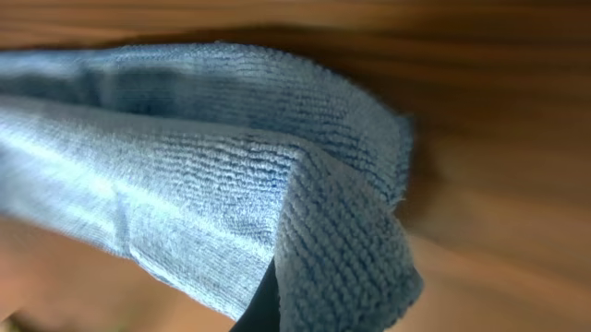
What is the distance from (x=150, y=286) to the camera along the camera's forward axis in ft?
0.67

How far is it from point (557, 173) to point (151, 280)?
219mm

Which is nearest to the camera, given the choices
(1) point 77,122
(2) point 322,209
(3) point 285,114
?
(2) point 322,209

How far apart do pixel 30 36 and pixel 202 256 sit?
0.13 meters

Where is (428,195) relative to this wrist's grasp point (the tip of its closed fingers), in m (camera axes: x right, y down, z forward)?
(0.047, -0.024, 0.009)

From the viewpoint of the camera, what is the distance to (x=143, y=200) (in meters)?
0.14

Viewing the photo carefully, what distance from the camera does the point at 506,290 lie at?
0.11 metres

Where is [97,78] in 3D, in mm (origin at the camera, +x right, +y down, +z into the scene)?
(-90, -40, 137)

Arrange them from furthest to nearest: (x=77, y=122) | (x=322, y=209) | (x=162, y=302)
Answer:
1. (x=162, y=302)
2. (x=77, y=122)
3. (x=322, y=209)

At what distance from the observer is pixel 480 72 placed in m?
0.08

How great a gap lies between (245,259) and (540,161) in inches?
4.36

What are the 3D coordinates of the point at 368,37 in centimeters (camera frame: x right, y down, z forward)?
(2.2, -3.7, 8.6)

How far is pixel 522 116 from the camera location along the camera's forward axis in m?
0.08

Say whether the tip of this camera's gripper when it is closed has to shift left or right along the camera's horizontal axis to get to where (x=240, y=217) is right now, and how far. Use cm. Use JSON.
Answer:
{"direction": "left", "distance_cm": 2.0}

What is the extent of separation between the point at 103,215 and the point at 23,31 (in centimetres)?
9.8

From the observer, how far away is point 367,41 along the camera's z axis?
8.7cm

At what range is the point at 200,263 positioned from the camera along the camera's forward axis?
144mm

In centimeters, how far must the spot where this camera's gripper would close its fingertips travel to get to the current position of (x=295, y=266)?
2.5

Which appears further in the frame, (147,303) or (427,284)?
(147,303)

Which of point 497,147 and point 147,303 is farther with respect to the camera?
point 147,303

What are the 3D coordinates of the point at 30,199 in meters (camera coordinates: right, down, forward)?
(-0.174, 0.023, 0.196)

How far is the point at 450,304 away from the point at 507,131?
7.9 cm

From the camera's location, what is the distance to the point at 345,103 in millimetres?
94

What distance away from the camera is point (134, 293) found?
21.8 centimetres

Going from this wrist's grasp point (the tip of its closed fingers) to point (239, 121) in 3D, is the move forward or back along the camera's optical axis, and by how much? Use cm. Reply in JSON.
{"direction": "forward", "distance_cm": 1.9}

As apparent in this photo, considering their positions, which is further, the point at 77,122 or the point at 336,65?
the point at 77,122

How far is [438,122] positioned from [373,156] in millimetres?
22
